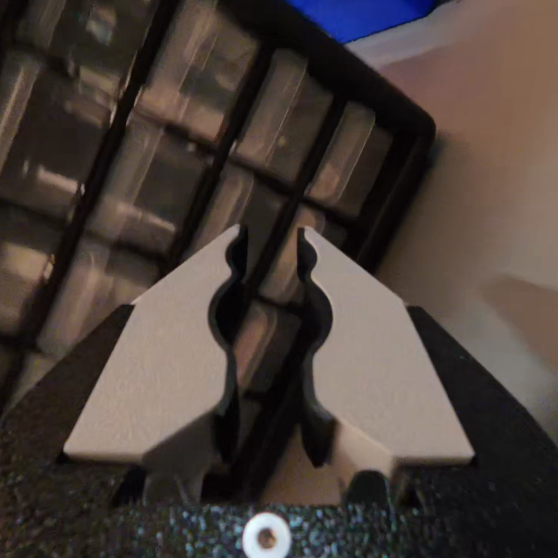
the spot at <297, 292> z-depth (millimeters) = 228
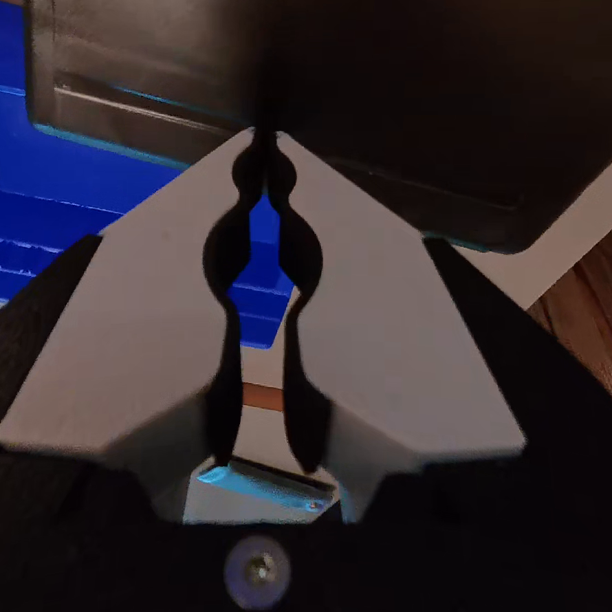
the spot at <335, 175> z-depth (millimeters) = 111
